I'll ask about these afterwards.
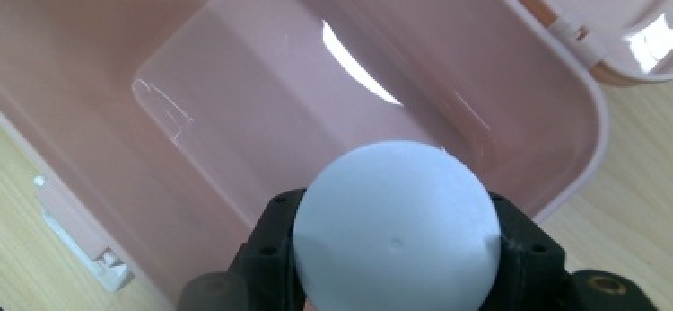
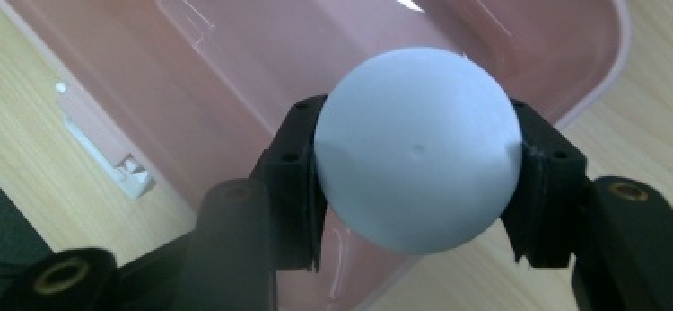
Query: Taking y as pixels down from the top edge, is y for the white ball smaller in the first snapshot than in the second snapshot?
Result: No
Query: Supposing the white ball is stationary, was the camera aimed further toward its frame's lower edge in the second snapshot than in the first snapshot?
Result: Yes
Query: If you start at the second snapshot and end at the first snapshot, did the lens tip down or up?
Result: Up
